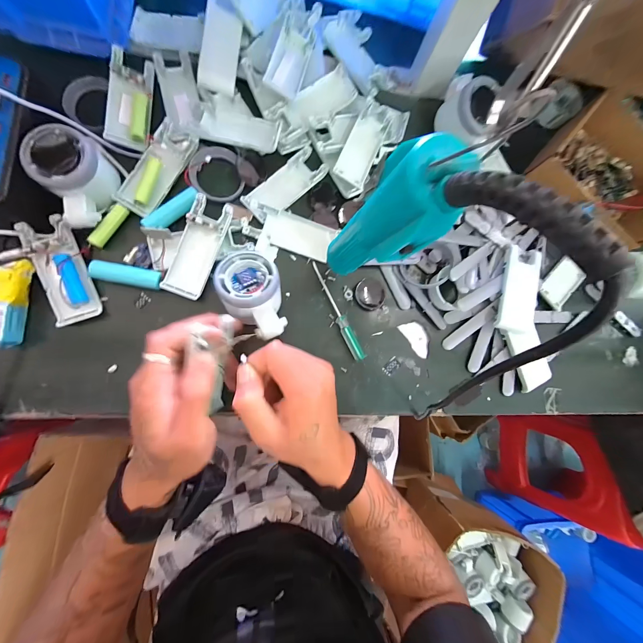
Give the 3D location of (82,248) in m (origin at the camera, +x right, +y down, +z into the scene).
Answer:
(-0.245, -0.076, 0.283)

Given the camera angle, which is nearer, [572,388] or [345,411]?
[345,411]

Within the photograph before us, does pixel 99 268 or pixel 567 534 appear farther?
pixel 567 534

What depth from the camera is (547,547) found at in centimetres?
103.4

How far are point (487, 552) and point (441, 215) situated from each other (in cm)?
96.8

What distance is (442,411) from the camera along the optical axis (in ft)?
1.057

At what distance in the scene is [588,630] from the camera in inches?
38.43

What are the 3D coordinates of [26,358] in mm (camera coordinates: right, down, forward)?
(-296, 37, 276)

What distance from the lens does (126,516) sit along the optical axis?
0.232 metres

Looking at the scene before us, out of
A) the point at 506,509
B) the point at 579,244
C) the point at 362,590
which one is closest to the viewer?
the point at 579,244

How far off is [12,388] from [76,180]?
0.209 metres

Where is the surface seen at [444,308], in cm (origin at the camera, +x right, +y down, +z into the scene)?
(14.9, -1.5, 33.1)

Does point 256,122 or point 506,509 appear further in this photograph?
point 506,509

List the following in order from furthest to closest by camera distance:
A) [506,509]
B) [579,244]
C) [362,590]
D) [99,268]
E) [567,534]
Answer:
[567,534] > [506,509] > [362,590] > [579,244] > [99,268]

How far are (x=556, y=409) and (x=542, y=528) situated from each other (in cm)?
114.6

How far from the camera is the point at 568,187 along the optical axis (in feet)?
1.094

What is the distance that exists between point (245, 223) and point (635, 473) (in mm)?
937

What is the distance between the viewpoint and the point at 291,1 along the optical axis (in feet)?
1.057

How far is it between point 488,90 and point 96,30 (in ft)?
1.389

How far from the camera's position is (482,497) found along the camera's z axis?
1.051 meters

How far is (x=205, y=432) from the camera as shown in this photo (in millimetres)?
222

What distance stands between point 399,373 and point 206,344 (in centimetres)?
21.0

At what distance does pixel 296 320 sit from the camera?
12.48 inches
